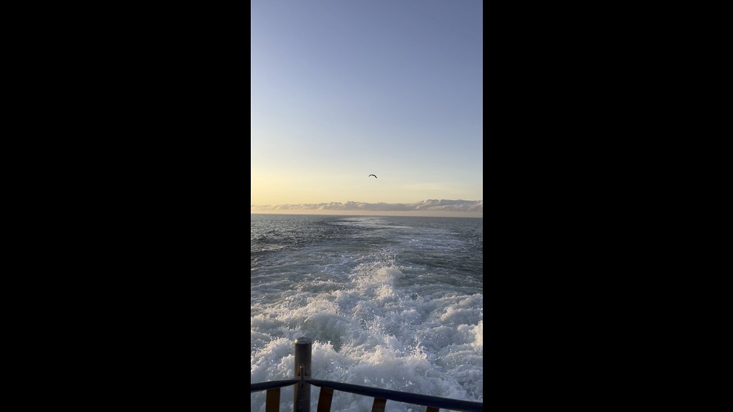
How far does the camera sit from the vertical railing post at (306, 370)? Spell it out.
seven feet
